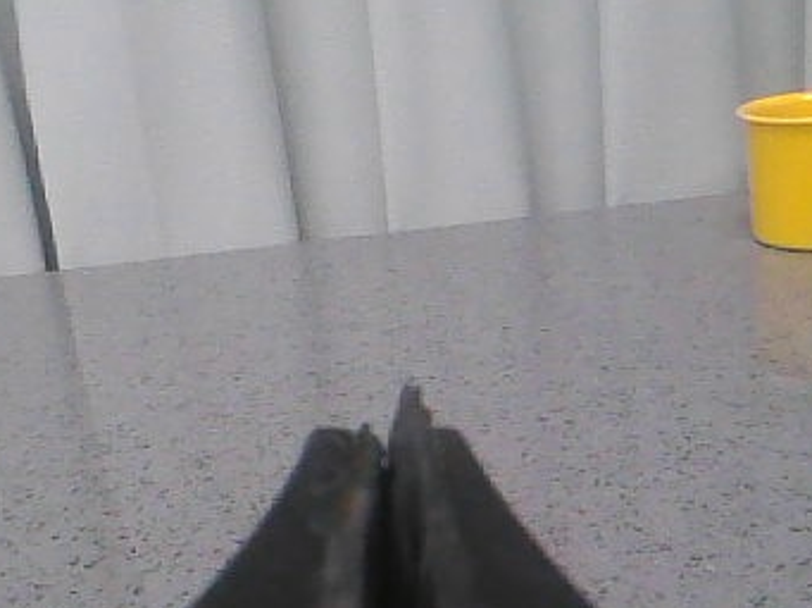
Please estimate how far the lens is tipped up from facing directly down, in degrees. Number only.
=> 72
